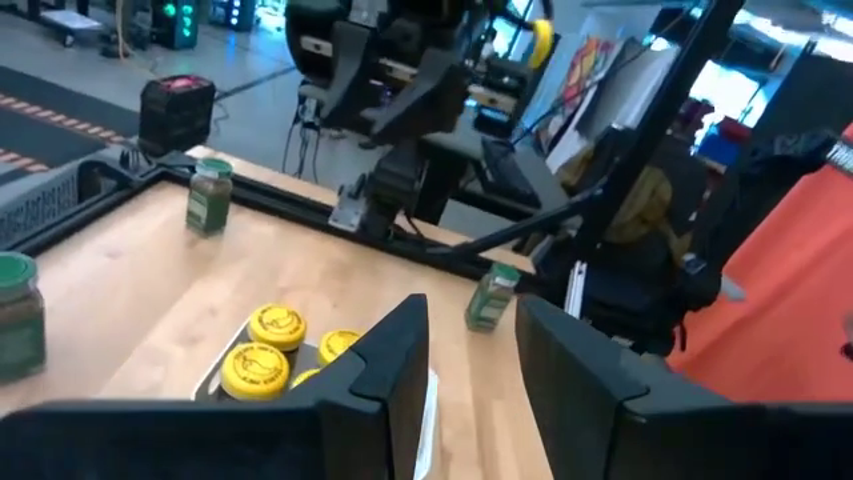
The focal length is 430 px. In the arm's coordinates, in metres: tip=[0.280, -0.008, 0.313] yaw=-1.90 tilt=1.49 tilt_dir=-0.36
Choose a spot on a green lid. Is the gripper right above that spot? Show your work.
Green lid: pixel (19, 268)
Spot straight below the gripper: below the picture
Error right in the picture ≈ -0.281 m
Error up in the picture ≈ 0.203 m
Picture right, in the arm's axes = (cos(yaw), sin(yaw)) = (cos(-1.90), sin(-1.90)) = (-0.323, -0.946)
Picture up, in the arm's axes = (-sin(yaw), cos(yaw)) = (0.946, -0.323)
Move = error right · picture right + error up · picture up = -0.281 · (-0.323, -0.946) + 0.203 · (0.946, -0.323) = (0.283, 0.200) m
Goal = tip + move = (0.280, -0.008) + (0.283, 0.200) = (0.563, 0.192) m
Distance to move = √(0.283² + 0.200²) = 0.347 m
Lined up (within 0.02 m)? 0.347 ≥ 0.02, so no
